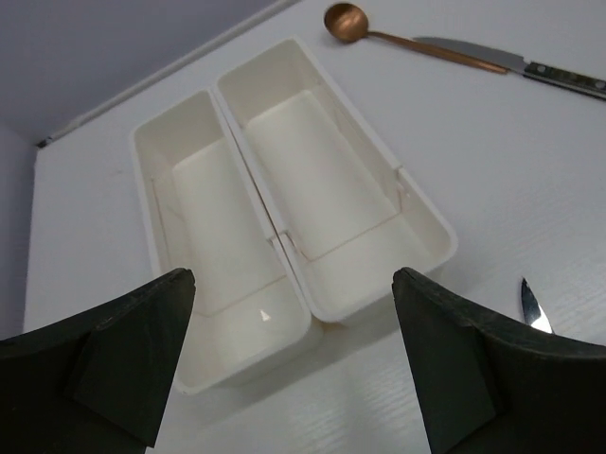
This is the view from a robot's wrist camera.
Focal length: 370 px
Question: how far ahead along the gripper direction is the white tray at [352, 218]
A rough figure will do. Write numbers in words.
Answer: Twelve centimetres

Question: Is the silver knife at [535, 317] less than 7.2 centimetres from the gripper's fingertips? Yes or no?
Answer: No

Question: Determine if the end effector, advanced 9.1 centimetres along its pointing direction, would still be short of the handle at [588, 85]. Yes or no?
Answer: Yes

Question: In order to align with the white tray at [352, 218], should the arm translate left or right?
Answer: Right

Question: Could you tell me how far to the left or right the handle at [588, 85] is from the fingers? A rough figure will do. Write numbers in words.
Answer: Twenty-three centimetres to the right

